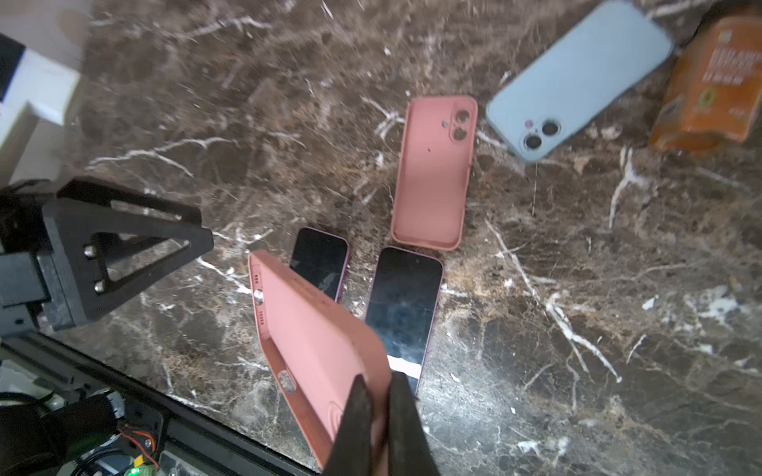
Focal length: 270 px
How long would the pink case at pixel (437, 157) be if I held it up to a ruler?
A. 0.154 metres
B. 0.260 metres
A
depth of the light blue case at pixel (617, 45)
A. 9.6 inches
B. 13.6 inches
A
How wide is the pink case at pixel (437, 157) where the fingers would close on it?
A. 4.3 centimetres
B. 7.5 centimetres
B
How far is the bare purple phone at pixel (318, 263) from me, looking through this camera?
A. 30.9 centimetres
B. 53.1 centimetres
A
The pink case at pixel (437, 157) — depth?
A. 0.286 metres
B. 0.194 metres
A
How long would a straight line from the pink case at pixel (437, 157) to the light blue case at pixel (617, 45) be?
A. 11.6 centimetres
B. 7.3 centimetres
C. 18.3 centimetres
C
